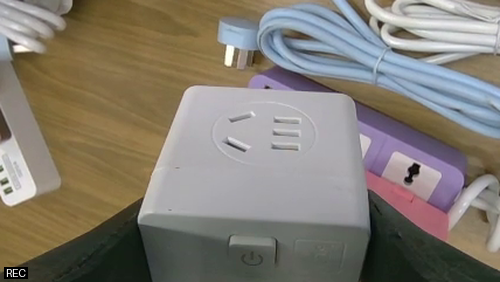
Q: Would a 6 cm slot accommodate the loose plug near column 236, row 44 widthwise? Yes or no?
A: yes
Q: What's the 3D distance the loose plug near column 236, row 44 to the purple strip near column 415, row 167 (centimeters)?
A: 14.9
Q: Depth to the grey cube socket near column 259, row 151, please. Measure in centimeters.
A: 13.1
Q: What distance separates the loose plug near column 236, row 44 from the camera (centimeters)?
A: 32.9
